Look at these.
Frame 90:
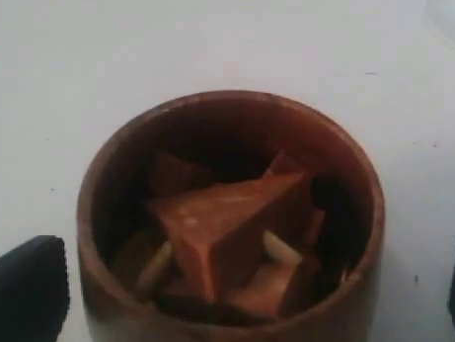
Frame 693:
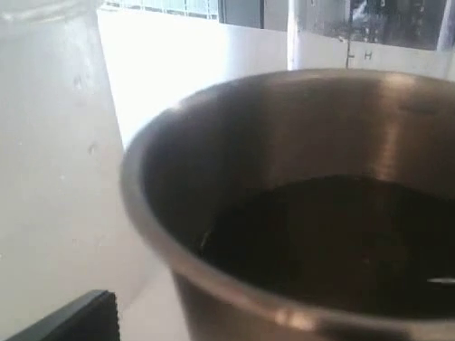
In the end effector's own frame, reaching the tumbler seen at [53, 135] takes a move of 7.9 centimeters to the left, 3.9 centimeters up and 4.5 centimeters forward.
